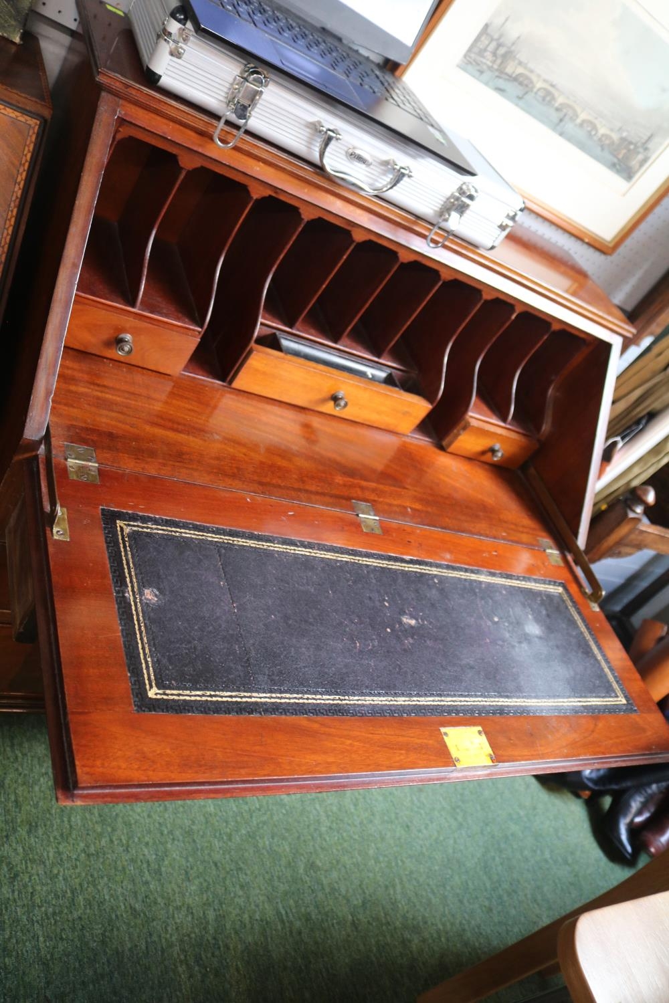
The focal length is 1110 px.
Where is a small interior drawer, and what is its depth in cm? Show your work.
Pixel: (325, 387)
Edge pixels: (241, 365), (423, 415)
Apparent span = √((423 − 241)² + (415 − 365)²) = 189 px
Actual span ≈ 25.8 cm
Depth = focal length × actual span ÷ apparent span = 1110 × 25.8 ÷ 189 = 151.5 cm
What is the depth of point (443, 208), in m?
1.33
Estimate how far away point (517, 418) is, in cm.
174.9
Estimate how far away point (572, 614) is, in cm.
155.6
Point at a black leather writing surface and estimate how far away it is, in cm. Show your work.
Pixel: (339, 630)
Edge pixels: (114, 594), (612, 670)
Apparent span = √((612 − 114)² + (670 − 594)²) = 504 px
Actual span ≈ 57.5 cm
Depth = focal length × actual span ÷ apparent span = 1110 × 57.5 ÷ 504 = 126.6 cm
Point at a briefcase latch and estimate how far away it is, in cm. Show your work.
Pixel: (242, 101)
Edge pixels: (222, 148), (257, 67)
Apparent span = √((257 − 222)² + (148 − 67)²) = 88 px
Actual span ≈ 9.3 cm
Depth = focal length × actual span ÷ apparent span = 1110 × 9.3 ÷ 88 = 117.3 cm
